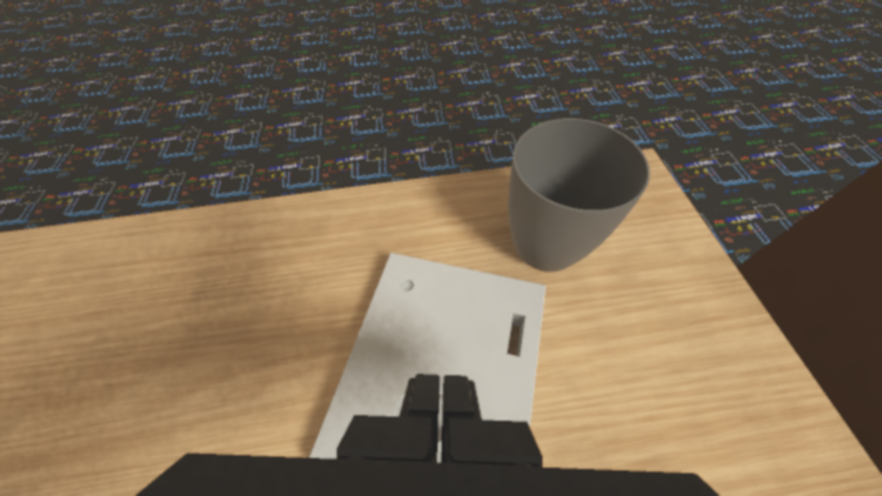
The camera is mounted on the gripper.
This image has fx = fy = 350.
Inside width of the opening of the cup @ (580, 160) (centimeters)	6.6
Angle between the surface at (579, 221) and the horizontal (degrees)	89
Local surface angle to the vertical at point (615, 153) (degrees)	2
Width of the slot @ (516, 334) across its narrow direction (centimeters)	0.7
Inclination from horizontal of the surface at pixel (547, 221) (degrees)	88
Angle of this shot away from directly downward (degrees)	33
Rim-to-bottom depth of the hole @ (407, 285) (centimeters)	0.4
